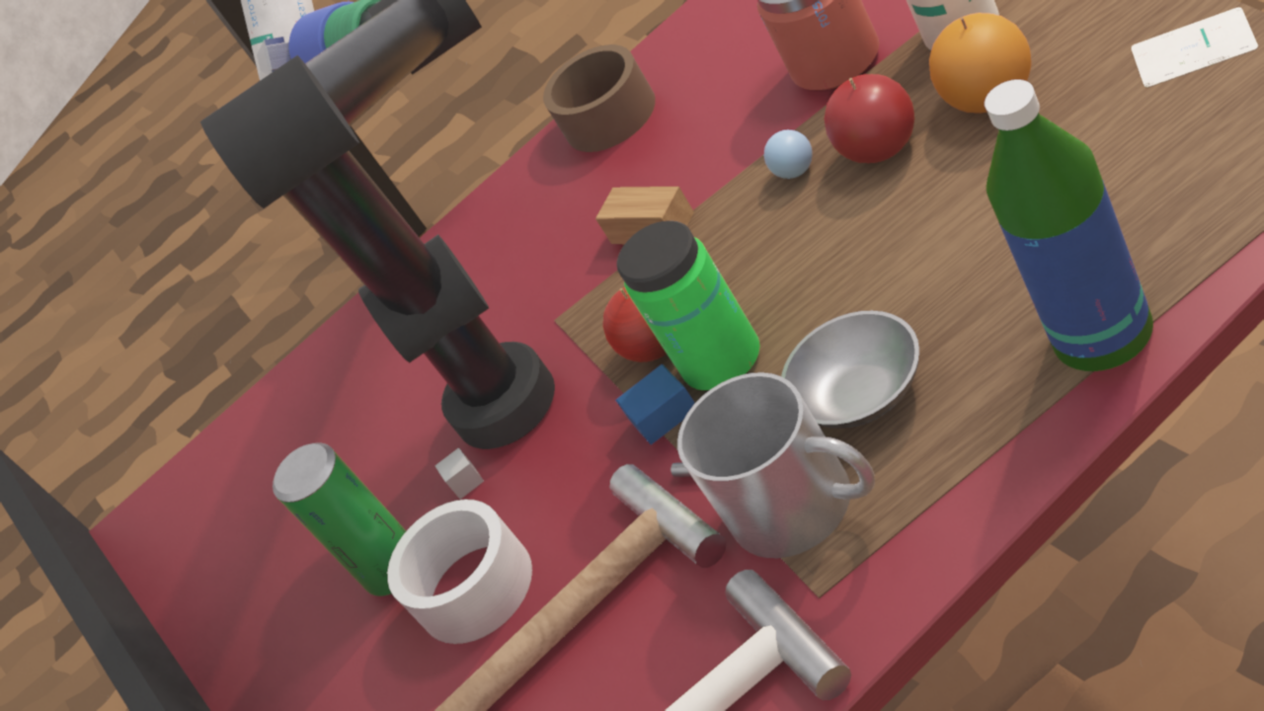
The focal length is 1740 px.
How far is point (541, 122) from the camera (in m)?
2.840
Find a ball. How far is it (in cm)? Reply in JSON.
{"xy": [788, 154], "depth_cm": 142.2}
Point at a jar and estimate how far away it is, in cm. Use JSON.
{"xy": [687, 304], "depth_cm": 125.7}
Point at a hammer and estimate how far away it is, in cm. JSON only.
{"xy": [593, 584], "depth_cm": 122.3}
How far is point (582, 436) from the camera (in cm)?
136.1
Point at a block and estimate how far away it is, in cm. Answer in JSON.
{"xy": [641, 210], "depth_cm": 145.7}
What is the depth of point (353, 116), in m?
1.201
